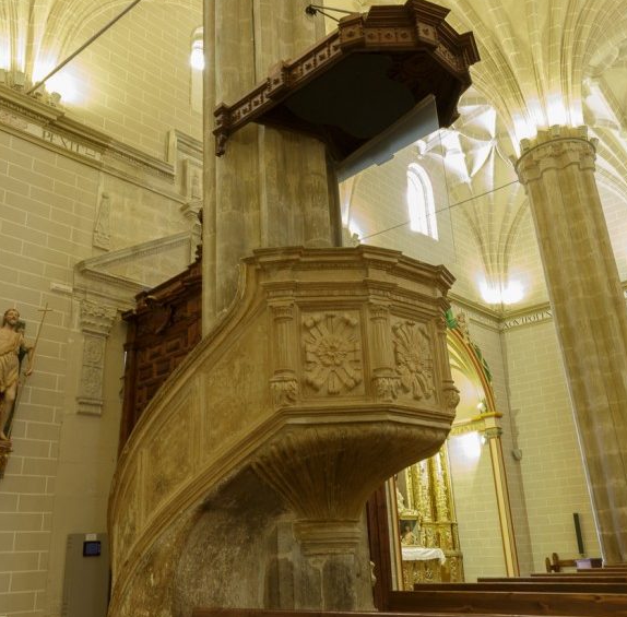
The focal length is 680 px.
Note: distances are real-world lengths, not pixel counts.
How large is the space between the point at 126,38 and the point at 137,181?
2390mm

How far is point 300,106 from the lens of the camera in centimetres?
472

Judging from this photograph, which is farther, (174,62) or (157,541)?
(174,62)

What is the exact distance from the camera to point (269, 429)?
130 inches

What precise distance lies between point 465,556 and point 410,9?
13.8 metres

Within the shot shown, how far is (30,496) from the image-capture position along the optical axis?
7344mm

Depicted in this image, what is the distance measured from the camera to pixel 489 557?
15.2 metres

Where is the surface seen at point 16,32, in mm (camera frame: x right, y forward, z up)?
(-3806, 8751, 3548)

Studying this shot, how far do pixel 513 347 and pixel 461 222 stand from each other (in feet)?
11.5

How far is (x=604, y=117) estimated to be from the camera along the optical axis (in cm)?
1483

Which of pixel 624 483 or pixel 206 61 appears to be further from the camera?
pixel 624 483

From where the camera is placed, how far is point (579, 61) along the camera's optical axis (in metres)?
11.2

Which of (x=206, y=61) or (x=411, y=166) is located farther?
(x=411, y=166)

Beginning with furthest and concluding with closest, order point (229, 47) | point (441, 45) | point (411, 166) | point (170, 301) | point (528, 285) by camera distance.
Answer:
point (528, 285), point (411, 166), point (170, 301), point (229, 47), point (441, 45)

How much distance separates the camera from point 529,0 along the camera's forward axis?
10992 mm

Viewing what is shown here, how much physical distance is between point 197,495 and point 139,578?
0.68m

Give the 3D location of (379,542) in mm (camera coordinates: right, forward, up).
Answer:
(724, 7501, -2558)

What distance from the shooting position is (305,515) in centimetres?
368

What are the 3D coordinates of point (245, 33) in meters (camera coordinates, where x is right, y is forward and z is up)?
(-0.55, 5.51, 2.23)

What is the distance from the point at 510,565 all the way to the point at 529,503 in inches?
68.8

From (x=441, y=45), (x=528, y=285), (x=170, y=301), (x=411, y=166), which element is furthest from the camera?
(x=528, y=285)

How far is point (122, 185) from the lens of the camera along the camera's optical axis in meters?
9.44

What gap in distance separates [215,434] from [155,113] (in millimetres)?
7832
